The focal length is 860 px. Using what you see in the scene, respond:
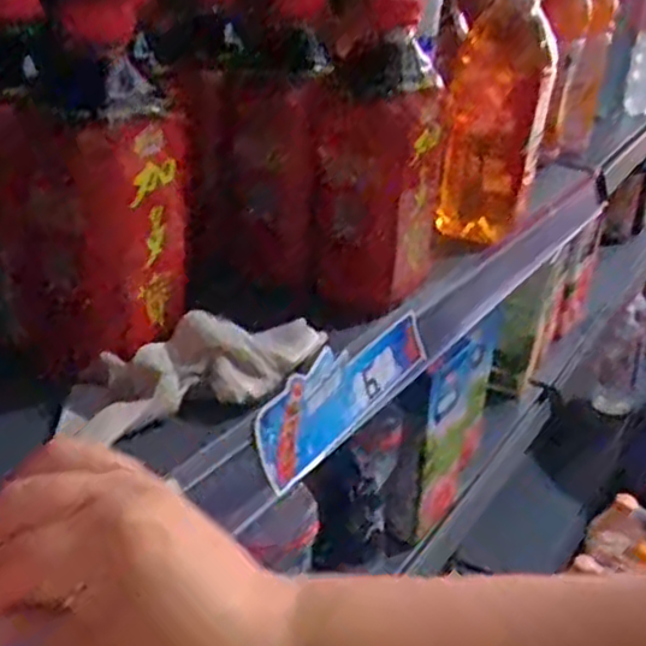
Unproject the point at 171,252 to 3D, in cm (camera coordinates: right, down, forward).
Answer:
(-9.2, -4.3, 52.6)

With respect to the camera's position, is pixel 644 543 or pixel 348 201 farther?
pixel 644 543

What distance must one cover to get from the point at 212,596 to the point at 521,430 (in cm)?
93.7

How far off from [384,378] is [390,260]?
8.4cm

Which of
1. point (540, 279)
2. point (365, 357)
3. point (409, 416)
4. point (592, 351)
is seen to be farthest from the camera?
point (592, 351)

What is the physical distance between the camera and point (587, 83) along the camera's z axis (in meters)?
0.970

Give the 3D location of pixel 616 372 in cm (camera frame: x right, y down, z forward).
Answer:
(62.9, 10.6, 183.7)

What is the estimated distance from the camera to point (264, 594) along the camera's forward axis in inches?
12.50

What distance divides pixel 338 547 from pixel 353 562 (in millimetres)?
24

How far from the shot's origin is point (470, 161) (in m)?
0.737

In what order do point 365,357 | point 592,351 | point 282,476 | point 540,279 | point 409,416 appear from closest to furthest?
point 282,476 < point 365,357 < point 409,416 < point 540,279 < point 592,351

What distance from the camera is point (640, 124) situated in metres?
1.257

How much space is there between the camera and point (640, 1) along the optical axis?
3.628 feet

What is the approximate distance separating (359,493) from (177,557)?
1.616ft

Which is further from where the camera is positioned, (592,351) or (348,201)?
(592,351)

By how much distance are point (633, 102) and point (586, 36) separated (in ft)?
1.146

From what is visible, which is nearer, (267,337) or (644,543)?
(267,337)

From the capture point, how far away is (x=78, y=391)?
0.496 metres

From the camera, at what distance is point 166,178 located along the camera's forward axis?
0.493m

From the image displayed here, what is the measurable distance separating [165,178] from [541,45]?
366mm

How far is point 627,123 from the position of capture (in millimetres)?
1237

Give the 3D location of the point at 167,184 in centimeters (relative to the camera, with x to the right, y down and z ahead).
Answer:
(-8.8, -7.8, 49.4)

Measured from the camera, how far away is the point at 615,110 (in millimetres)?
1216
